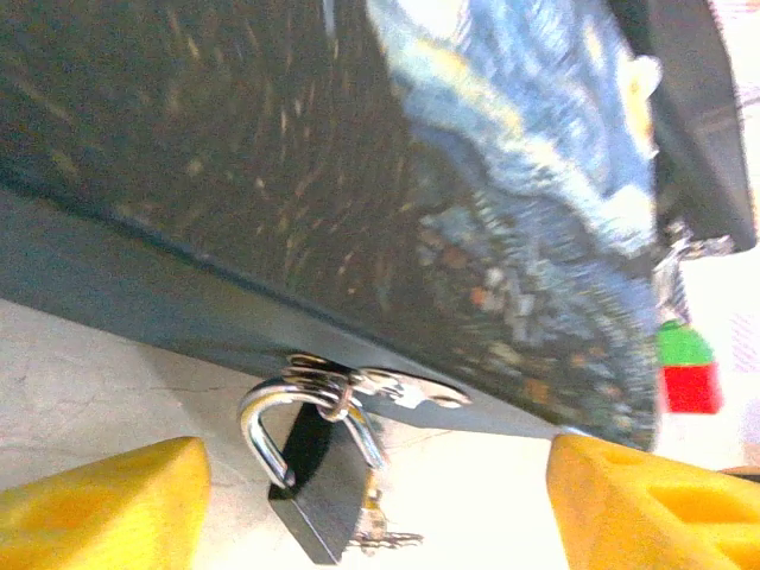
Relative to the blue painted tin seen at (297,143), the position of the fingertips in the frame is lower.
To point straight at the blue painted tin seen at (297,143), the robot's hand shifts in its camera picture up.
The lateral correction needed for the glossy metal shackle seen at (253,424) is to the left.
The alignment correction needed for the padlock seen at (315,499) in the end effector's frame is 0.6 inches left and 0.7 inches down.
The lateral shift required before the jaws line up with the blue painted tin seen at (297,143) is 0.4 inches left.
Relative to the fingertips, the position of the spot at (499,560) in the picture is lower.
